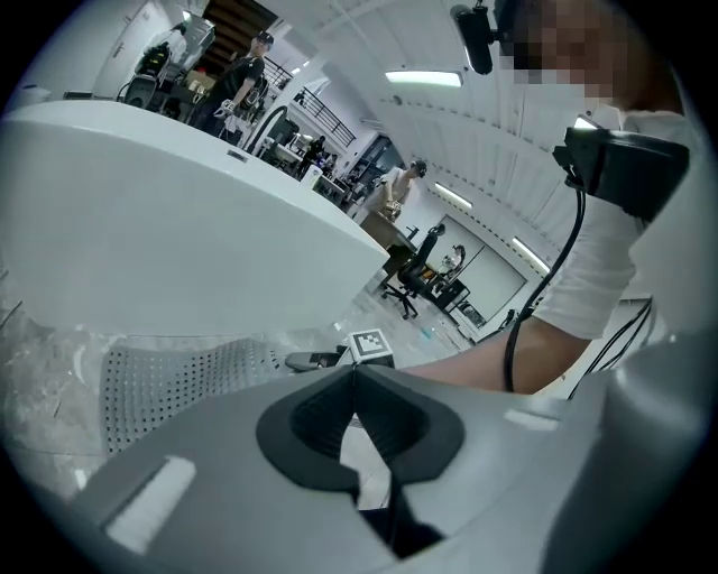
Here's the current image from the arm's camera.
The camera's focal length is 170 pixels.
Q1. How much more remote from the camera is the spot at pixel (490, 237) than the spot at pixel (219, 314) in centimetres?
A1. Estimated 363.1 cm.

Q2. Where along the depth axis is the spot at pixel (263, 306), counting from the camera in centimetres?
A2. It's about 57.8 cm away.

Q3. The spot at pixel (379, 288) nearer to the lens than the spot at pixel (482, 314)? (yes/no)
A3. Yes.

